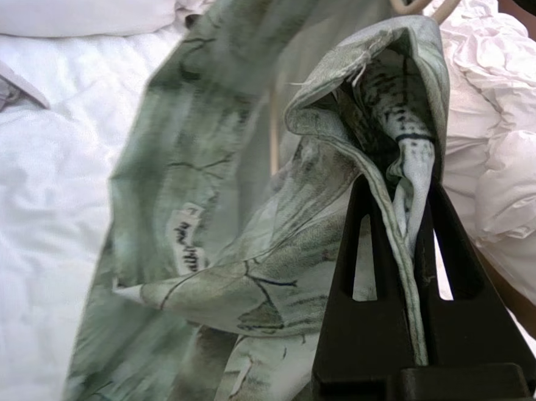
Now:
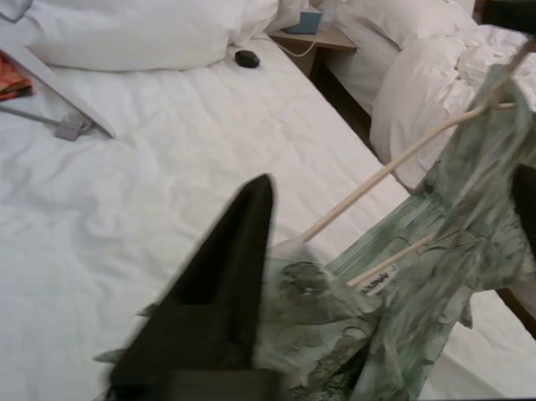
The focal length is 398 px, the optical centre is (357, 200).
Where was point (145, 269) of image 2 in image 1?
[81, 242]
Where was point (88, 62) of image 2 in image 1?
[13, 26]
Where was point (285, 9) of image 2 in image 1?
out of view
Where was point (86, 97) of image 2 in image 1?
[13, 65]
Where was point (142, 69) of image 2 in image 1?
[79, 35]
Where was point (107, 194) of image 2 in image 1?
[38, 166]
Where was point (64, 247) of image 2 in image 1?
out of view
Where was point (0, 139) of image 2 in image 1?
out of view
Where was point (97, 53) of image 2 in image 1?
[23, 16]
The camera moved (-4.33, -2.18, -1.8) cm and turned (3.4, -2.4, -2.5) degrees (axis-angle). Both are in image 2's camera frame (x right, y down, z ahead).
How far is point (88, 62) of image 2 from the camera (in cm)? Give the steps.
Same point in image 1: (13, 26)
Lens distortion: small
Corrected for the turn = (13, 26) rotated by (-3.4, 2.4, 2.5) degrees = (56, 45)
Disparity in x = 56 - 88 = -32 px
Pixels from centre = 56 - 357 = -301 px
Depth = (focal length * move right - pixels from centre * move ahead) / disparity = (398 * (-4.33) - (-301) * (-1.8)) / (-32) = (-1723.34 - 541.8) / (-32) = -2265.14 / (-32) = 70.8 cm
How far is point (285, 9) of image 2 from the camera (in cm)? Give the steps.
Same point in image 1: out of view, so can't triangulate
Estimated depth ≈ 118.1 cm
